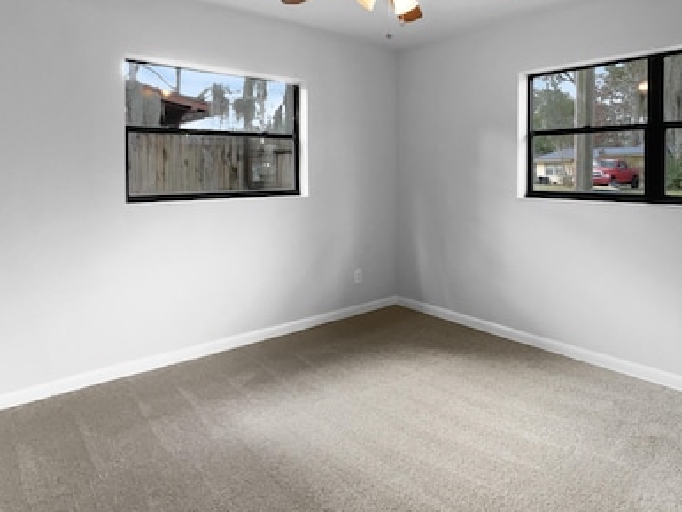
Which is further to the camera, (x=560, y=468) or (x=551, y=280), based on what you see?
(x=551, y=280)

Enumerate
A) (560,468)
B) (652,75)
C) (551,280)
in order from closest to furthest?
(560,468), (652,75), (551,280)

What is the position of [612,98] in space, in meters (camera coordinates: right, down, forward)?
(1.83, -1.06, 3.35)

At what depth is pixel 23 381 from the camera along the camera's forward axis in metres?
3.38

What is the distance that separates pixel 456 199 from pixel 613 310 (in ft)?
5.17

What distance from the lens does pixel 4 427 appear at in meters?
3.07

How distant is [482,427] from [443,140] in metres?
2.52

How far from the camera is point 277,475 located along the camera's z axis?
8.15 ft

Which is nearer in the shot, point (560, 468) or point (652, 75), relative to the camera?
point (560, 468)

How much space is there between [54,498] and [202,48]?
2755 millimetres

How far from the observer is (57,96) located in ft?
10.7

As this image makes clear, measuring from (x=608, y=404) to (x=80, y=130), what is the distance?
348 cm

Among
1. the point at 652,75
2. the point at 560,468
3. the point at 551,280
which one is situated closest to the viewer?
the point at 560,468

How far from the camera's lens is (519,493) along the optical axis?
7.31 feet

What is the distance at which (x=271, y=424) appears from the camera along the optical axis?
2.94m

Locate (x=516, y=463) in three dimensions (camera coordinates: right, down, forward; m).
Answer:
(0.81, 0.94, 2.44)

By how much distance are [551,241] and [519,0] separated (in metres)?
1.69

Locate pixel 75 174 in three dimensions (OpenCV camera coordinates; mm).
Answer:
(-1561, -501, 3389)

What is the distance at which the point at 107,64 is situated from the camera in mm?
3410

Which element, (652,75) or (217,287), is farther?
(217,287)

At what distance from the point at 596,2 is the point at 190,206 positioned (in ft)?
10.1

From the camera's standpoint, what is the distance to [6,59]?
122 inches

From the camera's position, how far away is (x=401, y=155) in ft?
16.1
